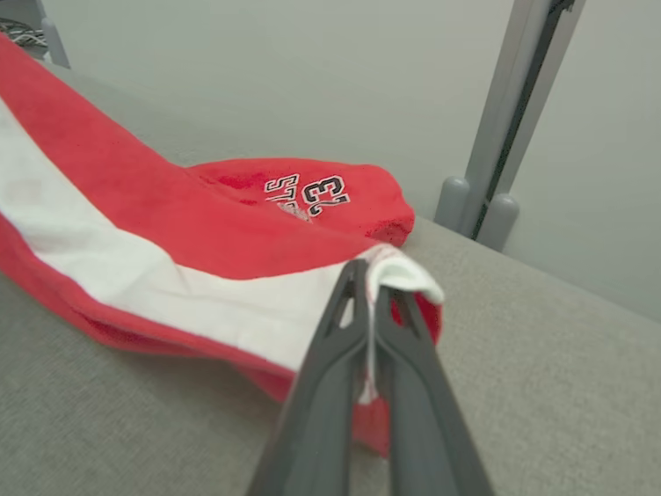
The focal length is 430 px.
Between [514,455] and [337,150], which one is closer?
[514,455]

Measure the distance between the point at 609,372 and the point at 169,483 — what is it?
232mm

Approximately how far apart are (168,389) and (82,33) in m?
0.98

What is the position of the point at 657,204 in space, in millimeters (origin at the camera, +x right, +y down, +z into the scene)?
(370, -50, 447)

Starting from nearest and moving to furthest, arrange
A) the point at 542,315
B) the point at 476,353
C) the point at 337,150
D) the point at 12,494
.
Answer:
the point at 12,494 < the point at 476,353 < the point at 542,315 < the point at 337,150

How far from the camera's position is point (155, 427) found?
0.19 m

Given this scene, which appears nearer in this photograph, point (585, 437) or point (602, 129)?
point (585, 437)

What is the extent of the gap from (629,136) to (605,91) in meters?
0.06

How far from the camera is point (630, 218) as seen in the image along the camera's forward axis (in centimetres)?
47.3

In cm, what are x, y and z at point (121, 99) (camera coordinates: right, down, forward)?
(-20.9, -15.0, 45.2)

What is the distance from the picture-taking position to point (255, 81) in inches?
27.78

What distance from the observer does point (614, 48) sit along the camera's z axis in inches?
15.63

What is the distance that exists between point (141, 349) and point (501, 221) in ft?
1.62

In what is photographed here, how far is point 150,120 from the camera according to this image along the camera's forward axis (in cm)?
41.8

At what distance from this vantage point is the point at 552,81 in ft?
1.47

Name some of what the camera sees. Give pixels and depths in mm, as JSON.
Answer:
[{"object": "post", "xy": [512, 104], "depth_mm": 491}]

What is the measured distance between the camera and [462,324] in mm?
248

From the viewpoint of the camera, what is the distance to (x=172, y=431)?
19.0cm
